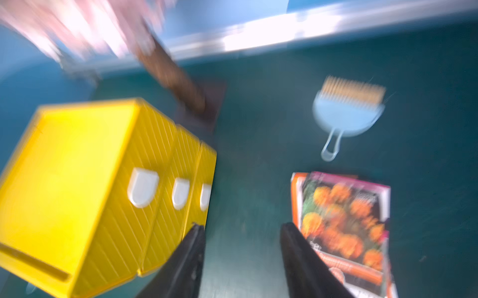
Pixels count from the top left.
[request] my fingertips and the pale blue brush seen at x=346, y=116, less than 46 cm apart?
[reply] yes
[request] How far ahead along the tool axis is the seed bags seen at x=343, y=227 from the TCP in cm?
[reply] Roughly 12.0 cm.
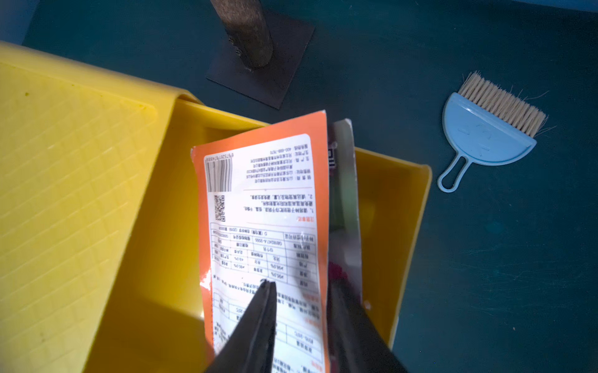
[request] my fingertips and the pale blue brush seen at x=485, y=128, less than 20 cm apart?
[reply] no
[request] How far ahead along the tool axis is the orange-backed seed bag seen at x=265, y=200 from the TCP in cm?
[reply] Roughly 4.0 cm.
